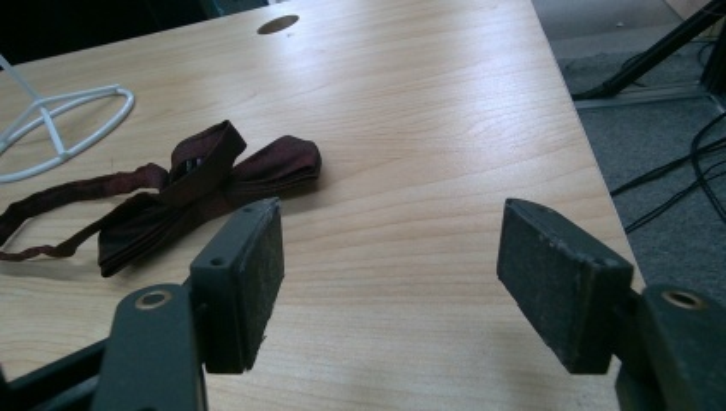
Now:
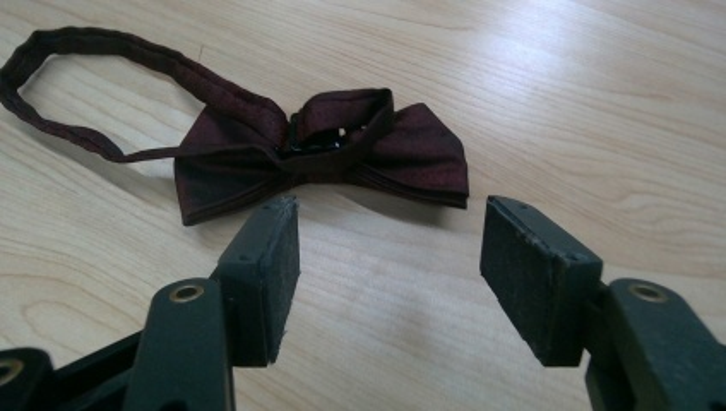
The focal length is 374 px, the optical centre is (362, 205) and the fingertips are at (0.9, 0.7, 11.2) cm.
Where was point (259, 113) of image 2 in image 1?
[144, 175]
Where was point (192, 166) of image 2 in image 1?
[113, 236]
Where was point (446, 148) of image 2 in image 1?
[298, 148]
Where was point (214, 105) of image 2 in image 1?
[124, 190]
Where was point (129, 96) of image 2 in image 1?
[78, 222]
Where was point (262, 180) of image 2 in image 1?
[160, 222]
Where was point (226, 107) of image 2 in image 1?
[130, 185]
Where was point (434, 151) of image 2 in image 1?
[289, 153]
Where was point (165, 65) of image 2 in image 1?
[101, 191]
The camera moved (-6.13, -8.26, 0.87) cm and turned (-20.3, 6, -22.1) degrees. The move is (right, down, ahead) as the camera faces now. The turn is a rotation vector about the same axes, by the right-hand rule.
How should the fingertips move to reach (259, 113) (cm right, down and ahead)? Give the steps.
In image 1: (144, 175)
Lens distortion: small
With the camera's turn undone = (144, 175) rotated by (20.3, -6, 22.1) degrees = (113, -86)
Parallax in y = -86 − 113 = -199 px
Pixels from centre = -86 − 205 = -291 px
Depth = (focal length × move down − pixels from centre × move ahead) ÷ parallax = (374 × (-8.26) − (-291) × 0.87) ÷ (-199) = (-3089.24 − (-253.17)) ÷ (-199) = -2836.07 ÷ (-199) = 14.3 cm
Right of the camera = (x − centre x) × depth ÷ focal length = (259 − 362) × 14.3 ÷ 374 = -3.9 cm
Down from the camera = (y − centre y) × depth ÷ focal length = (113 − 205) × 14.3 ÷ 374 = -3.5 cm
From the fingertips = (right, down, depth) − fingertips = (-3.9, -3.5, 14.3) − (0.9, 0.7, 11.2) = (-4.8, -4.2, 3.1) cm
Would the fingertips close on that exact spot? no
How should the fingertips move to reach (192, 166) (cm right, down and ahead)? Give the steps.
In image 1: (113, 236)
Lens distortion: small
With the camera's turn undone = (113, 236) rotated by (20.3, -6, 22.1) degrees = (63, -23)
Parallax in y = -23 − 166 = -189 px
Pixels from centre = -23 − 205 = -228 px
Depth = (focal length × move down − pixels from centre × move ahead) ÷ parallax = (374 × (-8.26) − (-228) × 0.87) ÷ (-189) = (-3089.24 − (-198.36)) ÷ (-189) = -2890.88 ÷ (-189) = 15.3 cm
Right of the camera = (x − centre x) × depth ÷ focal length = (192 − 362) × 15.3 ÷ 374 = -7.0 cm
Down from the camera = (y − centre y) × depth ÷ focal length = (166 − 205) × 15.3 ÷ 374 = -1.6 cm
From the fingertips = (right, down, depth) − fingertips = (-7.0, -1.6, 15.3) − (0.9, 0.7, 11.2) = (-7.9, -2.3, 4.1) cm
Would the fingertips close on that exact spot? no
